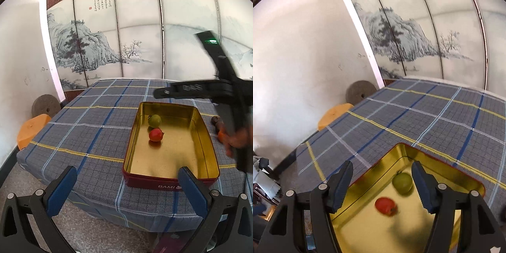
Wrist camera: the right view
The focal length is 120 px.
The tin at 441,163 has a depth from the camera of 15.9 cm.
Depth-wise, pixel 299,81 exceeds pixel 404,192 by 98.6 cm.
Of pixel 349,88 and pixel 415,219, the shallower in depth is pixel 415,219.
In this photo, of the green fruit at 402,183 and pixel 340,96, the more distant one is pixel 340,96.
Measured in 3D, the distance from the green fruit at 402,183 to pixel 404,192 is 2.4 cm.
